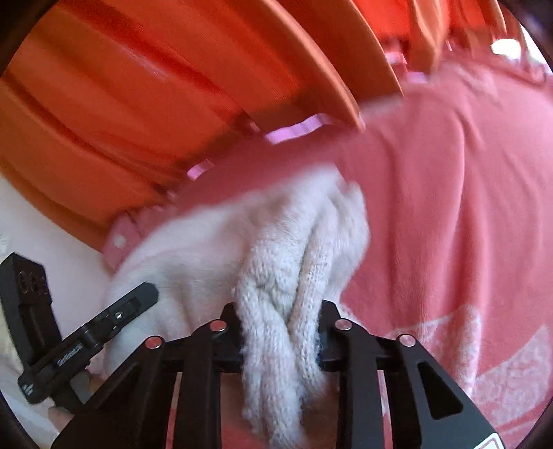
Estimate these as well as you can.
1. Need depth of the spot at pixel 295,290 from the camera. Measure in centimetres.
around 10.0 cm
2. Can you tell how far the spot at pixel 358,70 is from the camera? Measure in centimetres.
around 26.5 cm
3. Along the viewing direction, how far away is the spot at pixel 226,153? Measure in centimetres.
around 53.6 cm
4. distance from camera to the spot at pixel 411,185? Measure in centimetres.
around 22.1 cm
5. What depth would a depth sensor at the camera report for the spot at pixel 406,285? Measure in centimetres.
around 16.5 cm
